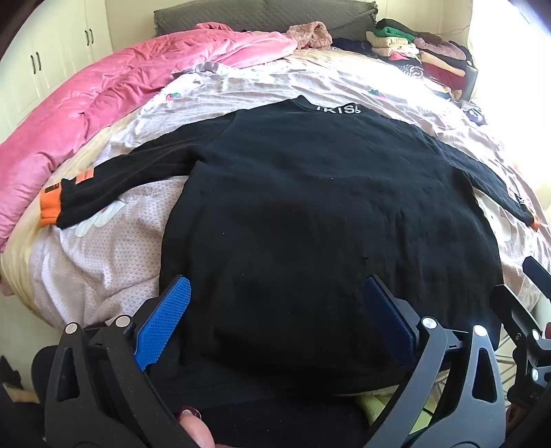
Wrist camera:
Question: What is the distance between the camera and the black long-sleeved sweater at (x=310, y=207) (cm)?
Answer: 21.1 cm.

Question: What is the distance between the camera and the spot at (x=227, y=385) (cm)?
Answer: 13.5 cm.

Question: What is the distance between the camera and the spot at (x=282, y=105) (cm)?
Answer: 35.0 cm.

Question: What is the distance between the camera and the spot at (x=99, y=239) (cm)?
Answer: 18.5 cm.

